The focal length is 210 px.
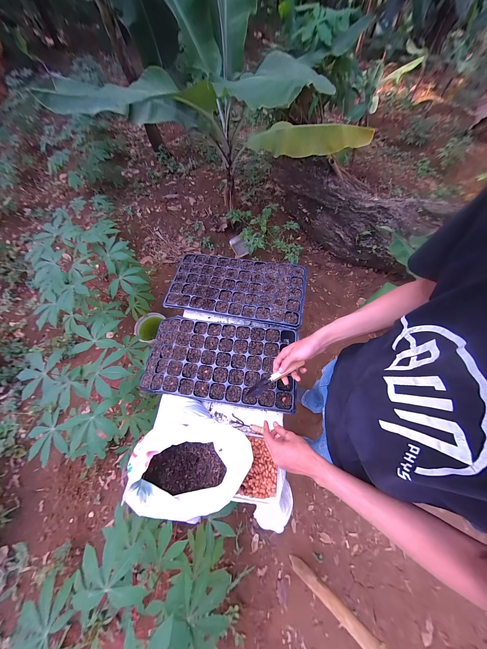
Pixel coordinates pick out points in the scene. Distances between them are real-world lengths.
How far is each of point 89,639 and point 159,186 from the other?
3.123 m

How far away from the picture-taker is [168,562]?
65.9cm

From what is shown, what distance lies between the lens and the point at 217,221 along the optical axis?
6.558 ft

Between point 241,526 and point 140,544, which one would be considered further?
point 241,526

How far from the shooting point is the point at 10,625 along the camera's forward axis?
0.947 metres

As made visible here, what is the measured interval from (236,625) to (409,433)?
4.217ft

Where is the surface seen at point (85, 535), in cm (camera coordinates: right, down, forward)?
(-80.8, 108.5, 105.9)

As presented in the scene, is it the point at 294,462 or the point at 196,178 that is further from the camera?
the point at 196,178

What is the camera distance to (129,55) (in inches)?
56.39

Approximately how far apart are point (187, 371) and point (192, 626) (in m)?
0.703

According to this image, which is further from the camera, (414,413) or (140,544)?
(140,544)

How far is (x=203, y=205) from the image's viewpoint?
2.094m

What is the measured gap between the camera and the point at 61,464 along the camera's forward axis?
1.190 m

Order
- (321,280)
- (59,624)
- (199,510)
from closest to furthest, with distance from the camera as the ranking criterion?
(199,510), (59,624), (321,280)

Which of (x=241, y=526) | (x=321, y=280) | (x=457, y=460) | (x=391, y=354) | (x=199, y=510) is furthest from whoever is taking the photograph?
(x=321, y=280)

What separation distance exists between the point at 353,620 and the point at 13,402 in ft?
6.529

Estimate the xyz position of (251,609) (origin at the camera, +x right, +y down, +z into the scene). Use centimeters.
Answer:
(3.8, 127.8, 92.6)

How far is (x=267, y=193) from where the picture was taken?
6.753 ft

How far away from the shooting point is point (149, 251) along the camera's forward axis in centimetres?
184.3

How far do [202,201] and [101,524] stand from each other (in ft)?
8.351

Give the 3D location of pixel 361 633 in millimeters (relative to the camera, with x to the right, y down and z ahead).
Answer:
(420, 1098, 734)

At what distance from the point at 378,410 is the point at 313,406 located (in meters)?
0.999

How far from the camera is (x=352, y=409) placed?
15.50 inches
